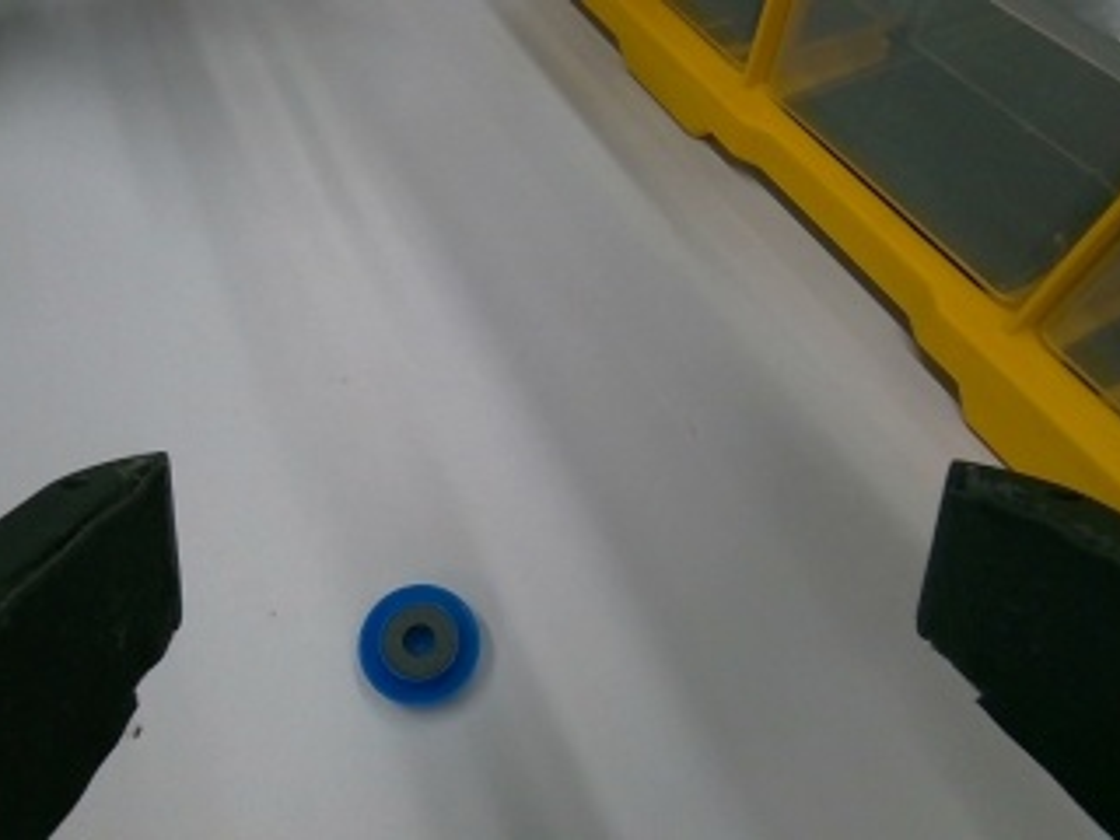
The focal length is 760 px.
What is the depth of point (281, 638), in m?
0.19
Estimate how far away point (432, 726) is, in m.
0.18
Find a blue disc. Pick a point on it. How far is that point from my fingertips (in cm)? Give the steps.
Where the fingertips would meet: at (531, 464), depth ≈ 11.2 cm
Blue disc: at (418, 635), depth ≈ 18.9 cm
Ahead = object depth - fingertip depth = 18.9 - 11.2 = 7.7 cm
Right of the fingertips ≈ -2.2 cm
Down from the fingertips ≈ 4.7 cm
Distance = sqrt(ahead^2 + right^2 + down^2) = sqrt(7.7^2 + (-2.2)^2 + 4.7^2) = 9.3 cm
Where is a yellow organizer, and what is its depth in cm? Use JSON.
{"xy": [974, 131], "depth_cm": 20.1}
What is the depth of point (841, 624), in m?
0.19
